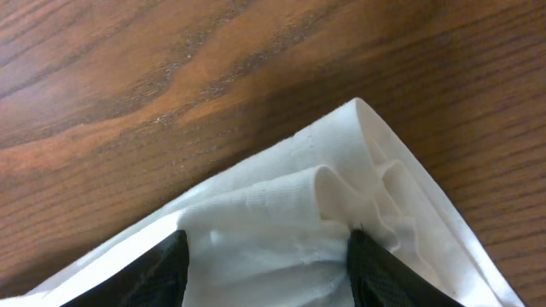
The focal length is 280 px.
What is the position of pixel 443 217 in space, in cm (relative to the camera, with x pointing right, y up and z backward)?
(5.5, -2.1, -8.7)

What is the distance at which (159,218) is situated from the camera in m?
0.11

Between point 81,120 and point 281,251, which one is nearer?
point 281,251

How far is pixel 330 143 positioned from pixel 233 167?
4.0 centimetres

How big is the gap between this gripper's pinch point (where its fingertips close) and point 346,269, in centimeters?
2.8

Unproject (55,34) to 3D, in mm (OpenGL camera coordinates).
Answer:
(-105, 58, -134)

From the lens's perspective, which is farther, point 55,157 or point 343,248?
point 55,157

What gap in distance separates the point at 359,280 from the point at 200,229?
2.19 inches

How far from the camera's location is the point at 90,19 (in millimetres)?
129

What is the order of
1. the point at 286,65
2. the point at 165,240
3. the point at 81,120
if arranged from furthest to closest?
the point at 81,120
the point at 286,65
the point at 165,240

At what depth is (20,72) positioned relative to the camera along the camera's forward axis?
0.14m

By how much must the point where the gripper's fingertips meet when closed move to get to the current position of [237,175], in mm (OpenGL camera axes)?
(-12, 26, -10)

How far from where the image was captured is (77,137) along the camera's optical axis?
0.428ft

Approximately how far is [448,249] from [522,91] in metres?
0.05

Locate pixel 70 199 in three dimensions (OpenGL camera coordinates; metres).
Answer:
(-0.096, -0.023, -0.131)

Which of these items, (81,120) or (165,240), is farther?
(81,120)

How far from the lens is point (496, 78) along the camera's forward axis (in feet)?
0.28

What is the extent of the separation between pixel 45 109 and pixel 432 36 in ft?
0.56

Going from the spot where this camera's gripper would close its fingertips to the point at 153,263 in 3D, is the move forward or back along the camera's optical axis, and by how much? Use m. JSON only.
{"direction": "back", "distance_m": 0.025}

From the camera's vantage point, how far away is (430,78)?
0.302ft

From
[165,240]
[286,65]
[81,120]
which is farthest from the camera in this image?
[81,120]

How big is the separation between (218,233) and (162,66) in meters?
0.07

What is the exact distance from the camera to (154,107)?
0.392ft

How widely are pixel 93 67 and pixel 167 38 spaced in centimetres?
4.1

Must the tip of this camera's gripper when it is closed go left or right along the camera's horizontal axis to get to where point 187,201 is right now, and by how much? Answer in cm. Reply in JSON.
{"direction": "left", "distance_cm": 3.3}

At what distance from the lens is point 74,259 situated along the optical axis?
13.1 cm

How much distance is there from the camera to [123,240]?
121mm
